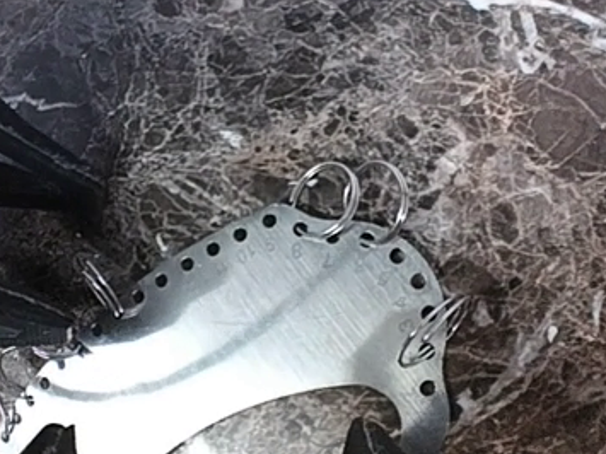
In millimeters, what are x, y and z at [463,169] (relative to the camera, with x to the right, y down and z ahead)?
(44, -15, 158)

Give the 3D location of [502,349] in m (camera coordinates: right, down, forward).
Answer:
(0.052, 0.032, 0.145)

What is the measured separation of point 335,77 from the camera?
175mm

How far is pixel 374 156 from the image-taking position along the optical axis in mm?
167

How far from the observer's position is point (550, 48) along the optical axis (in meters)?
0.16

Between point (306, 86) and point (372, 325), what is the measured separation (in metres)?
0.07

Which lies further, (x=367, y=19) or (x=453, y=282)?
(x=367, y=19)

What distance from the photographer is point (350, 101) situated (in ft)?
0.56

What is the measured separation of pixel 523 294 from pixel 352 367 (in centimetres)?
4.9

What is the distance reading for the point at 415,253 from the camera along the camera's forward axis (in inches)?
6.11

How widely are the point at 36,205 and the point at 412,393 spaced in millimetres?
137

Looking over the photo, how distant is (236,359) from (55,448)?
0.08 meters

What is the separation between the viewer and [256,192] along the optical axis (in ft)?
0.58

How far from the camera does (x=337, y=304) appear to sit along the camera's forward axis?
15.7cm

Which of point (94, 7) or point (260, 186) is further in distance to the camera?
point (94, 7)

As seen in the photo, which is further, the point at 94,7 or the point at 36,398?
the point at 94,7

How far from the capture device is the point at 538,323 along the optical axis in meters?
0.14
